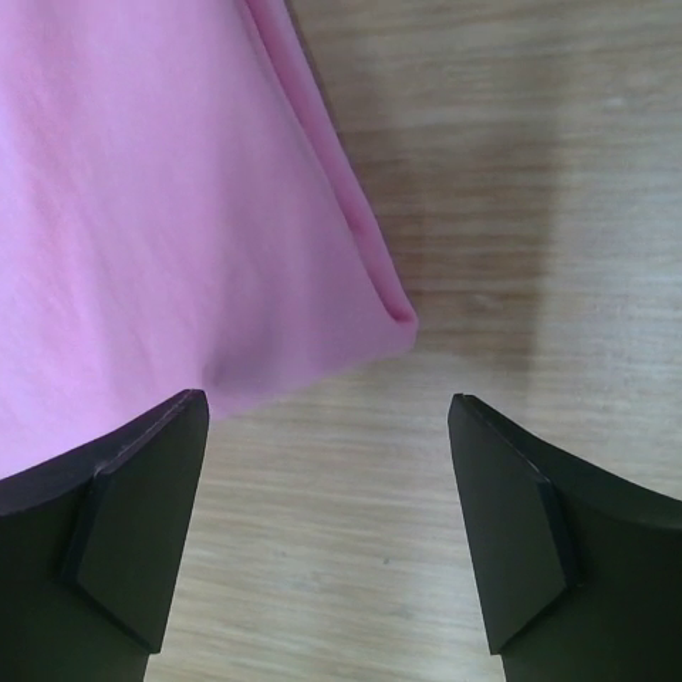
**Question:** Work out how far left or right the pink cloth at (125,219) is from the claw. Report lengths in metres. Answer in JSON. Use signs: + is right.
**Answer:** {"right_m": -0.058}

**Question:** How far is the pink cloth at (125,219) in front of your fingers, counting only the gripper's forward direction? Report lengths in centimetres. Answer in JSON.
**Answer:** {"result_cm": 4.8}

